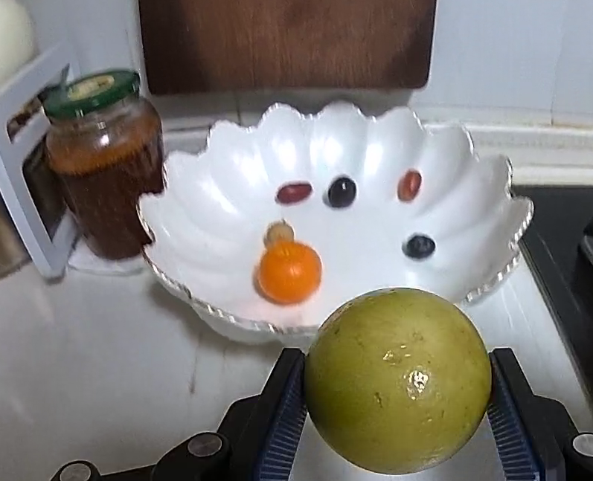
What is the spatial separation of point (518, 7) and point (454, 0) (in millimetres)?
65

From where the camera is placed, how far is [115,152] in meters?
0.324

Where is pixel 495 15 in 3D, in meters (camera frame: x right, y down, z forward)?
(0.183, -0.221, 0.373)

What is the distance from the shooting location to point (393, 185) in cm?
41.5

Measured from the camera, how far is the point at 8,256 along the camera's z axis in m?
0.379

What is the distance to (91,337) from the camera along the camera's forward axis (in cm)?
32.5

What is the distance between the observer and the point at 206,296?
30.6 centimetres

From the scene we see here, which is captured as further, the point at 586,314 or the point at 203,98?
the point at 203,98

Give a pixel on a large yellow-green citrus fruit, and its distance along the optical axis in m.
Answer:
[396,380], 0.091 m

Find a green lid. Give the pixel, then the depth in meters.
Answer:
(92,94), 0.312 meters

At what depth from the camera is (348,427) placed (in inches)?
3.73

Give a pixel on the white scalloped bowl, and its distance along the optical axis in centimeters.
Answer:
(223, 198), 40.0 centimeters

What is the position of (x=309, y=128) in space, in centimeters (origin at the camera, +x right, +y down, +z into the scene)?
(1.1, -10.9, 43.8)

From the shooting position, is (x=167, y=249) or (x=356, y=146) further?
(x=356, y=146)

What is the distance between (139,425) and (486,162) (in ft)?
1.077

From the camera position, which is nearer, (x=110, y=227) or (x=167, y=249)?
(x=167, y=249)

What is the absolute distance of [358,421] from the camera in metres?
0.093

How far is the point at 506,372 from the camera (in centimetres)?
9.6

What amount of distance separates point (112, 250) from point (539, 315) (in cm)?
35.0

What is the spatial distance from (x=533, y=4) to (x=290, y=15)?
0.775ft
